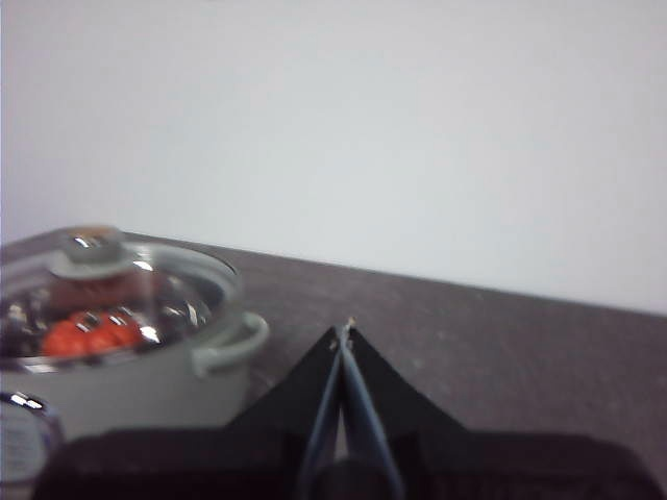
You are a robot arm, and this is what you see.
The distance from the camera to the spot at pixel (64, 306) is 450 mm.
The spot at pixel (219, 205) is at a depth of 926 mm.
Between the spot at pixel (548, 174) and the spot at pixel (321, 381), the one that comes first in depth is the spot at pixel (321, 381).
The distance from the camera to the spot at pixel (606, 385) comes out to 538 mm.
Of the pair the spot at pixel (377, 464) and the spot at pixel (81, 93), the one farther out is the spot at pixel (81, 93).
